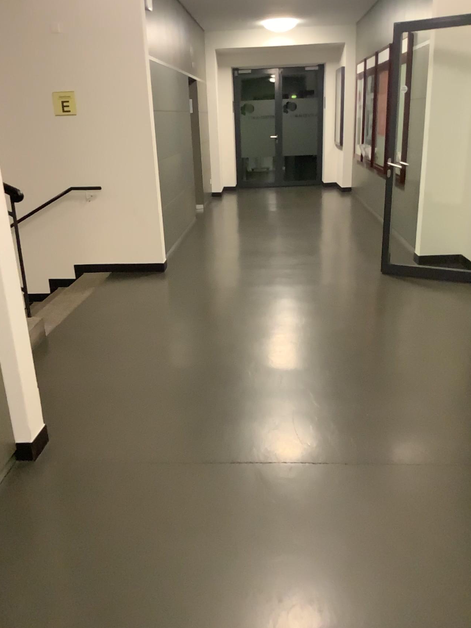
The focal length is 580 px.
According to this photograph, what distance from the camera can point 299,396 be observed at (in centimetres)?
329

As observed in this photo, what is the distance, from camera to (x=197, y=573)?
203cm

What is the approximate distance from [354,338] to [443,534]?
79.9 inches

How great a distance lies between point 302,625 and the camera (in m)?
1.80

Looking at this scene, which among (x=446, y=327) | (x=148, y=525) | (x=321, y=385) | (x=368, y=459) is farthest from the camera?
(x=446, y=327)

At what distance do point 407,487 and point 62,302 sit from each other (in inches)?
136

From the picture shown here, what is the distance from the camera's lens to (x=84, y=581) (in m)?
2.01

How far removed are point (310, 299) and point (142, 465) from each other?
265 centimetres

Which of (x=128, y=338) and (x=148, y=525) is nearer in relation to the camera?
(x=148, y=525)

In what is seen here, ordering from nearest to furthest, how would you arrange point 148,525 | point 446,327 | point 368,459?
point 148,525 < point 368,459 < point 446,327

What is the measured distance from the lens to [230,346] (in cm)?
403

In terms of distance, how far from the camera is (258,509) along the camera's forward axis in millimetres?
2345

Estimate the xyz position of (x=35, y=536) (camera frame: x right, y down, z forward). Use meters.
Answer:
(-0.77, 0.86, 2.23)

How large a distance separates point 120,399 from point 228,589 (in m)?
1.57

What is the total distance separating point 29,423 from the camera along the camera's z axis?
271 centimetres

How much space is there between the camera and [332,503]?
7.73ft

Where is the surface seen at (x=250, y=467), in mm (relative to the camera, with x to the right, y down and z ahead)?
(67, 696, 2627)

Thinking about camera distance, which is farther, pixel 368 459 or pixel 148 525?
pixel 368 459

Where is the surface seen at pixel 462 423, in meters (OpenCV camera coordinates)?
(1.14, 0.55, 2.93)

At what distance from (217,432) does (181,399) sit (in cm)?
44

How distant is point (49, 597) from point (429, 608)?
4.09 ft

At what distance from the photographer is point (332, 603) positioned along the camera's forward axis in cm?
188
